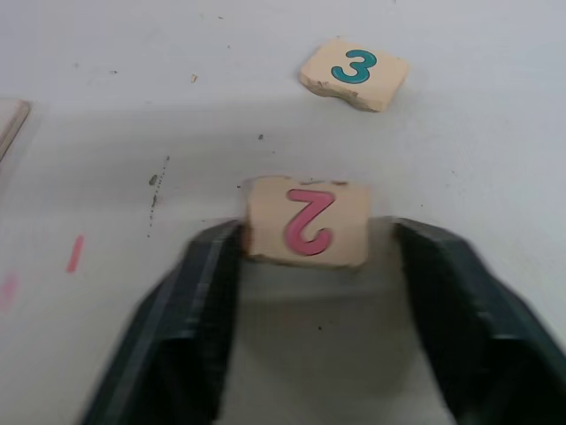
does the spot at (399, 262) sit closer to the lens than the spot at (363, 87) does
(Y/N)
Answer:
Y
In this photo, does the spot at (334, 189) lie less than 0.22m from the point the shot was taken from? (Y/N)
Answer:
Y
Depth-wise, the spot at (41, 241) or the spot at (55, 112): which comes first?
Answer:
spot at (41, 241)
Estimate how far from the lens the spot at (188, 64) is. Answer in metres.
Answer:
0.14
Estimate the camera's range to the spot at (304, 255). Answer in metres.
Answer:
0.10
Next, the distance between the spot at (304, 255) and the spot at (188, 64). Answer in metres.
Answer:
0.10
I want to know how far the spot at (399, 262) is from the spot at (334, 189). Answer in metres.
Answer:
0.03
